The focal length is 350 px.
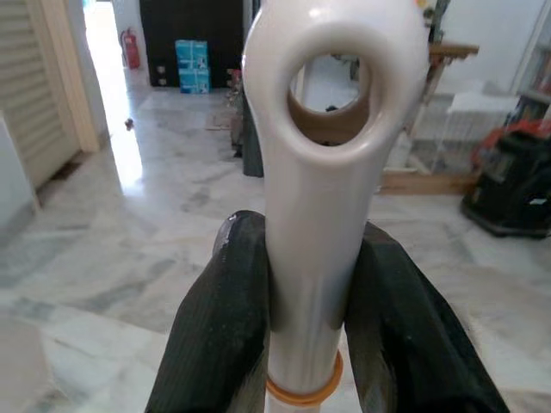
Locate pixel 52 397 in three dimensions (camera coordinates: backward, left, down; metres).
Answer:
(-0.847, 0.549, 0.466)

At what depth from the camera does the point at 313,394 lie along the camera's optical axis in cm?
10.1

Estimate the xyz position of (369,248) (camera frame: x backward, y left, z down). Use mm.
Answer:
(-79, -20, 10)

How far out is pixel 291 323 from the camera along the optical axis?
0.264 ft

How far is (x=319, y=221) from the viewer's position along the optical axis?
6.5 cm

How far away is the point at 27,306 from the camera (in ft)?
3.479

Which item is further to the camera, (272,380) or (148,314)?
(148,314)

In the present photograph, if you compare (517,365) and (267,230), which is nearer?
(267,230)

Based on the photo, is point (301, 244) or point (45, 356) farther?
point (45, 356)

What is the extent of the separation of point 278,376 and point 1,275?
4.712 feet

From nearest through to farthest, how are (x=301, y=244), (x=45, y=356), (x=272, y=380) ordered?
(x=301, y=244)
(x=272, y=380)
(x=45, y=356)

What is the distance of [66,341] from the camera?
0.966 metres

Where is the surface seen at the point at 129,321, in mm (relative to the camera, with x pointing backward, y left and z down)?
(-1031, 443, 345)

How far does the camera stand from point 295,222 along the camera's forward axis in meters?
0.066

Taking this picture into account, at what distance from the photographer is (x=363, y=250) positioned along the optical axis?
3.18 inches

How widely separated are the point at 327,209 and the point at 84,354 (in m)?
1.096

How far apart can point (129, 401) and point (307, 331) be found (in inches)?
37.64

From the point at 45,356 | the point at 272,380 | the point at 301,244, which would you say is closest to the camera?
the point at 301,244

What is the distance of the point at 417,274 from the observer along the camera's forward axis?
74 millimetres

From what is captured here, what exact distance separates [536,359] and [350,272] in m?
1.227

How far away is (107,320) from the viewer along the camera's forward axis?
1030 millimetres

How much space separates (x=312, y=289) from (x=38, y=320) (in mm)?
1225
